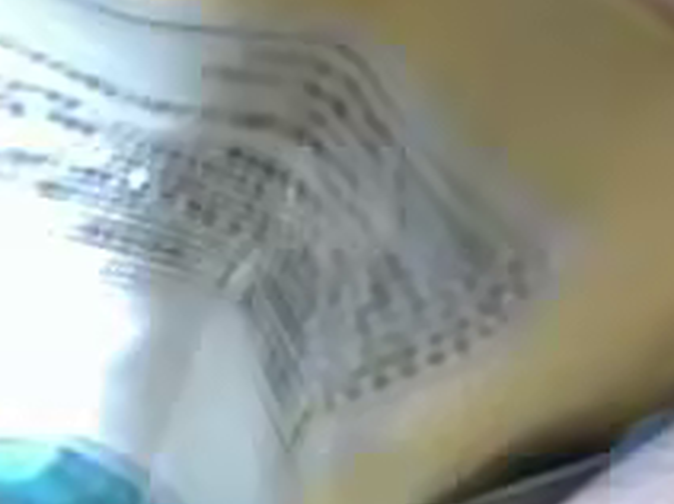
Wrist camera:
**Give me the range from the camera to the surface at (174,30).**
13.3 cm.

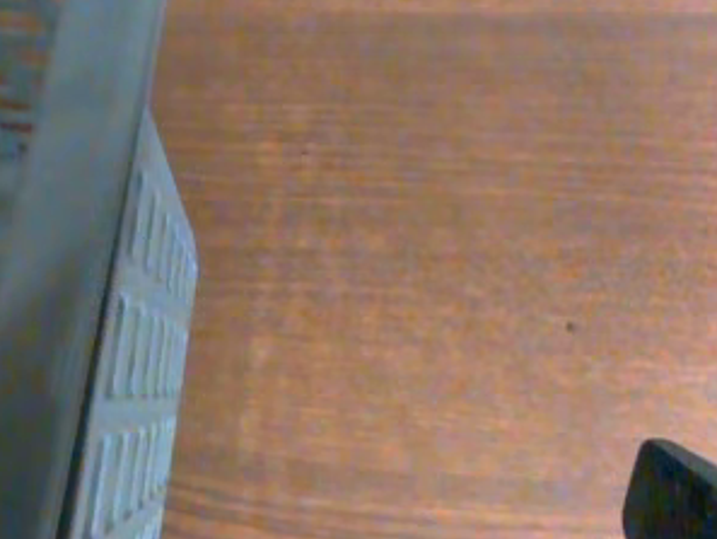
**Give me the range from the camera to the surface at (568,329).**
39.3 cm.

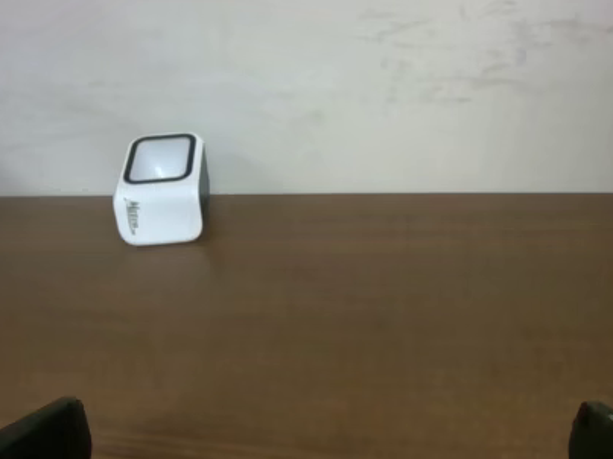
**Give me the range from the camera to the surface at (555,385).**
31.9 cm.

